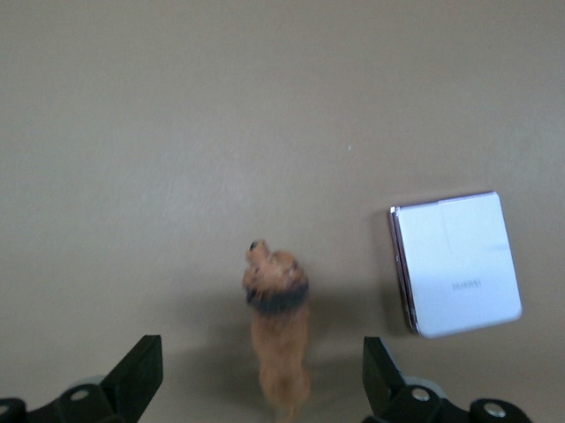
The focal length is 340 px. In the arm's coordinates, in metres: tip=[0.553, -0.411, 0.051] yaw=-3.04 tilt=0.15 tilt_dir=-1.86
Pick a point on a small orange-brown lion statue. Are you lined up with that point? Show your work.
Small orange-brown lion statue: at (279, 338)
Where the gripper would land: (263, 340)
Error right in the picture: about 0.007 m
Error up in the picture: about 0.001 m
Picture right, in the arm's axes = (cos(yaw), sin(yaw)) = (cos(-3.04), sin(-3.04)) = (-0.995, -0.101)
Picture up, in the arm's axes = (-sin(yaw), cos(yaw)) = (0.101, -0.995)
Move = error right * picture right + error up * picture up = 0.007 * (-0.995, -0.101) + 0.001 * (0.101, -0.995) = (-0.007, -0.002) m
New position = tip + move = (0.553, -0.411) + (-0.007, -0.002) = (0.546, -0.413) m
Distance to move = sqrt((-0.007)^2 + (-0.002)^2) = 0.007 m
Lined up (within 0.02 m)? 0.007 < 0.02, so yes
